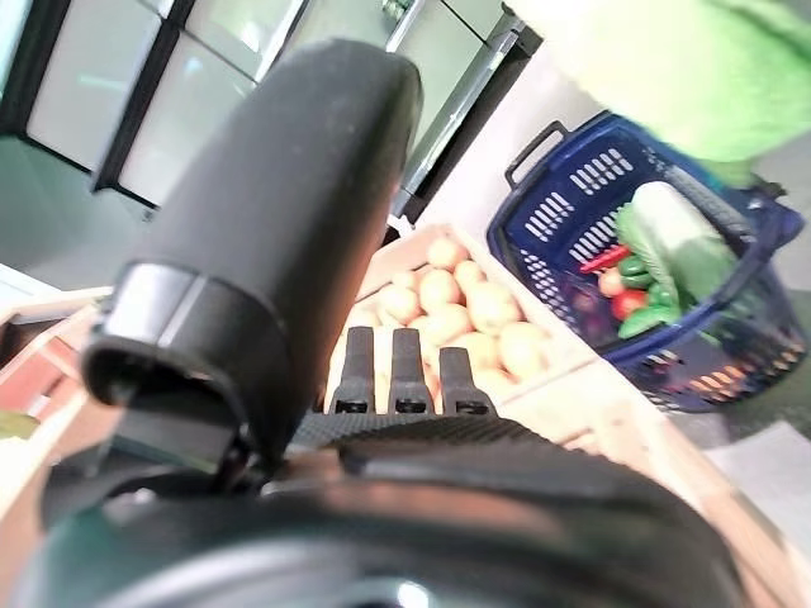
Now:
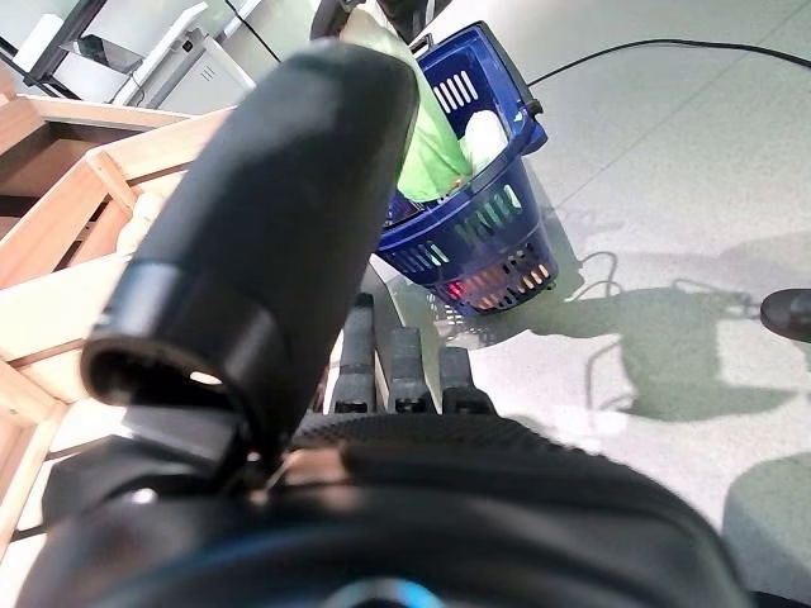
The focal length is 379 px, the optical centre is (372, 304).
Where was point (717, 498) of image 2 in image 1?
out of view
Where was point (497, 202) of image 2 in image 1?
[745, 299]
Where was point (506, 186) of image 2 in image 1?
[755, 282]
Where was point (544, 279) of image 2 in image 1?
[799, 356]
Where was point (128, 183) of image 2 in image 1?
hidden
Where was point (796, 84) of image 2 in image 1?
out of view
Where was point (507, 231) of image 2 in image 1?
[756, 323]
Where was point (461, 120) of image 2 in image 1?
[623, 195]
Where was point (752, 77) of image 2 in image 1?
out of view
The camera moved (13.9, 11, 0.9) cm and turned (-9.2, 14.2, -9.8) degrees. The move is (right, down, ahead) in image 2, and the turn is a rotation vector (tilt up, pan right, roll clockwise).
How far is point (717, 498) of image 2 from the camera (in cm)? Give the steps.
Same point in image 1: out of view, so can't triangulate
Depth ≈ 39.2 cm
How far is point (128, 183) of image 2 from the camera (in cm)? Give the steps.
Same point in image 1: hidden, so can't triangulate
Depth ≈ 62.5 cm
